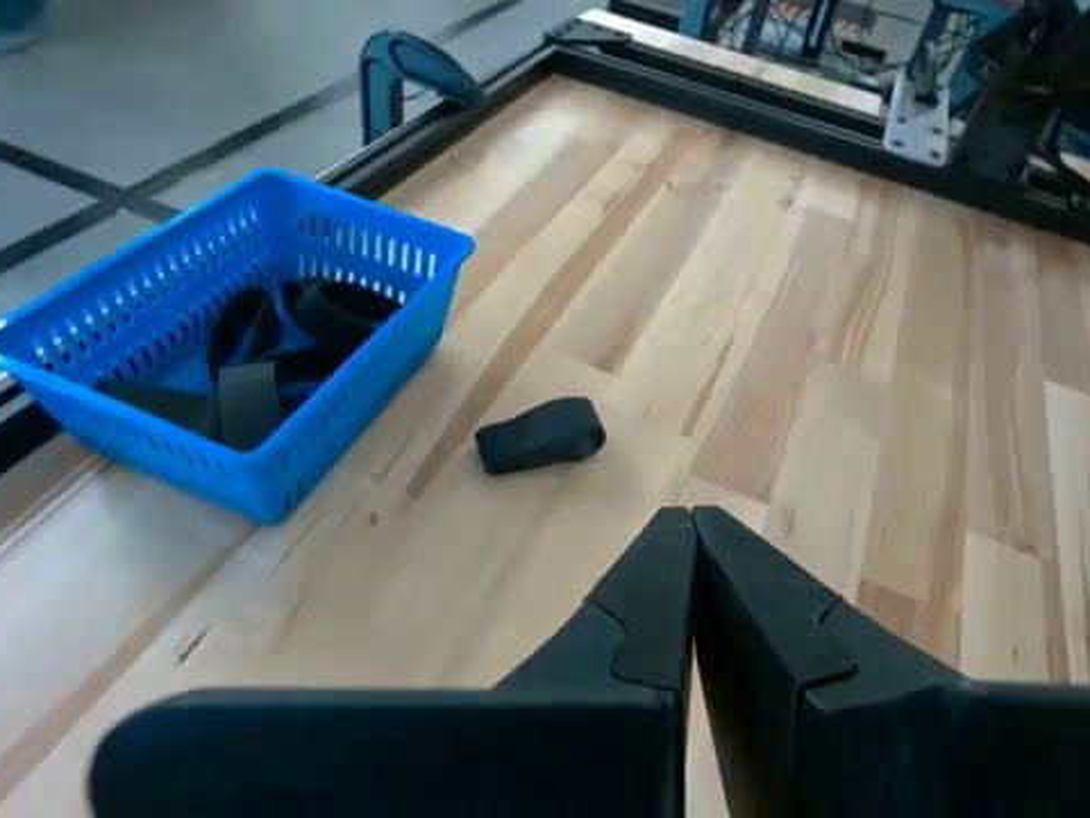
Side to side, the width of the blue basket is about 14.8 cm.
